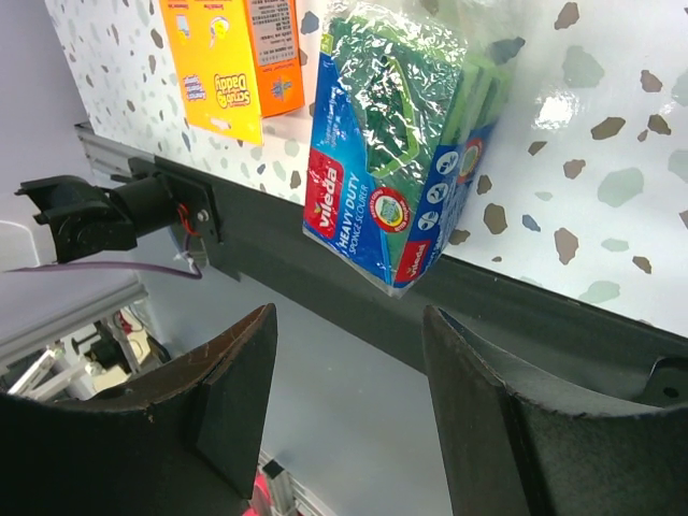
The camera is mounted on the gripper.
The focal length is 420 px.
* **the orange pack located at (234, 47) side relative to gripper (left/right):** Left
